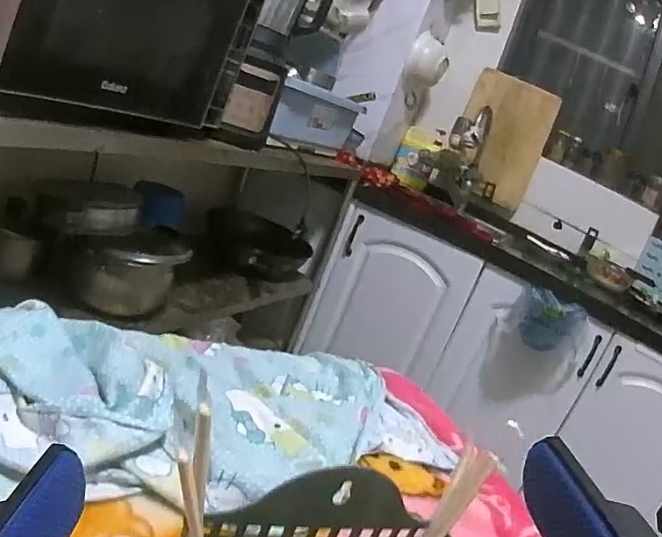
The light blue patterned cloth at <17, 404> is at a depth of 15.5 inches.
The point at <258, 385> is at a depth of 24.6 inches.
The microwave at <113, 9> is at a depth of 23.9 inches.
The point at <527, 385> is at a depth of 55.7 inches.
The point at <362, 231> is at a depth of 61.8 inches.
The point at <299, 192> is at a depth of 63.6 inches.
